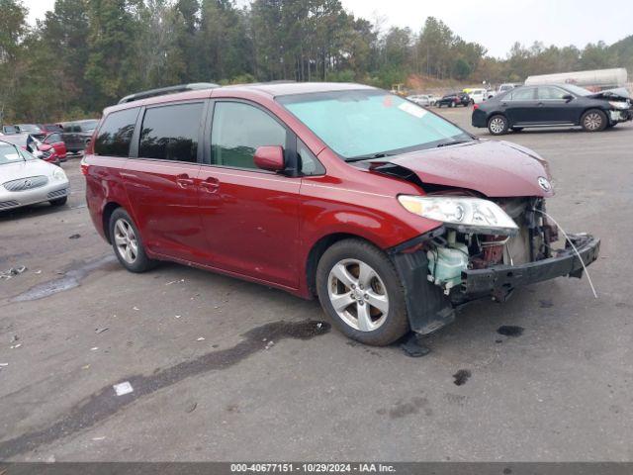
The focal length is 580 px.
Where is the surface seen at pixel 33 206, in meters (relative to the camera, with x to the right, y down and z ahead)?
(-6.04, -0.66, 12.38)

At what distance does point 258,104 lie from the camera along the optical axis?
184 inches

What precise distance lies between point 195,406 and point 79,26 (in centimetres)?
8352

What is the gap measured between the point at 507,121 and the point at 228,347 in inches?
634

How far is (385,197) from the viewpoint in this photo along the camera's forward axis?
379cm

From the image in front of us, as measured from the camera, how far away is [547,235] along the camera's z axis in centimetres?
443

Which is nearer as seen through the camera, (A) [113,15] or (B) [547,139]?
(B) [547,139]

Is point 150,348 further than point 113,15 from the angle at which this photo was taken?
No

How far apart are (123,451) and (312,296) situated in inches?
71.6

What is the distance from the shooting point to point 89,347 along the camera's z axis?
4.59 metres

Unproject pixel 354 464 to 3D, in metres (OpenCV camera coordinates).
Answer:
(0.19, 1.12, 2.87)

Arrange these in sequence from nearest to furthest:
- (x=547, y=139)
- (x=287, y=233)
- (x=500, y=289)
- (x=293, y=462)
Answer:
(x=293, y=462)
(x=500, y=289)
(x=287, y=233)
(x=547, y=139)

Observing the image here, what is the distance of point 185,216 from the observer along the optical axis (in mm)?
5320

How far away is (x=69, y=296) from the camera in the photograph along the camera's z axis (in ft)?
19.8

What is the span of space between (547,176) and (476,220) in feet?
3.28

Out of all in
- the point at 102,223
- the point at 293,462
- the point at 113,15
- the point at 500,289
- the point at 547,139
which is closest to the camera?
the point at 293,462

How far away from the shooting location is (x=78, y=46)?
250 feet

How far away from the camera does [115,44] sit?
68312 mm

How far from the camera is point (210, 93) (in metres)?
5.18

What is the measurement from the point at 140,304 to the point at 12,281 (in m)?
2.37

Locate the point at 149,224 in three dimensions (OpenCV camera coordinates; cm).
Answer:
(-168, -13, 585)

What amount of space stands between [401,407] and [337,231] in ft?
4.16

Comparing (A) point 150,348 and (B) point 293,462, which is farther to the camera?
(A) point 150,348
